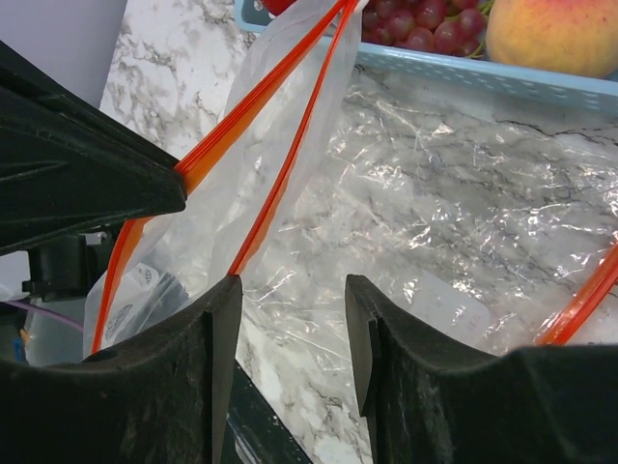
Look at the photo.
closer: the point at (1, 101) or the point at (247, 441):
point at (1, 101)
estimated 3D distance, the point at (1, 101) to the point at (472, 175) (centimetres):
26.1
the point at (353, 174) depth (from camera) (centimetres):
33.0
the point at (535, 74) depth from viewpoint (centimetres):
17.2
